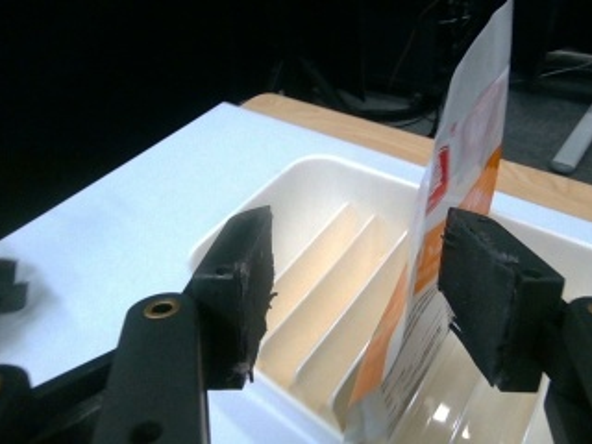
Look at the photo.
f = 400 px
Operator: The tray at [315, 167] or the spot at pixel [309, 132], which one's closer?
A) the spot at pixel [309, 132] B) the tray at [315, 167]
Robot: B
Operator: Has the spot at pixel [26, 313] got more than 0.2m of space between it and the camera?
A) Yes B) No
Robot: A
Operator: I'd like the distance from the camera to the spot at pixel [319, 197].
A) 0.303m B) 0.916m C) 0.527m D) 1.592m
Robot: A
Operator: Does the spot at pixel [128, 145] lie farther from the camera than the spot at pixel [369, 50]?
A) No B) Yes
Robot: A
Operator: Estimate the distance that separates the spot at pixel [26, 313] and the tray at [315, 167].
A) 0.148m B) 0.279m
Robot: B
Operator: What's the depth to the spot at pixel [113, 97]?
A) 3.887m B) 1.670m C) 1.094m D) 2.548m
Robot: C
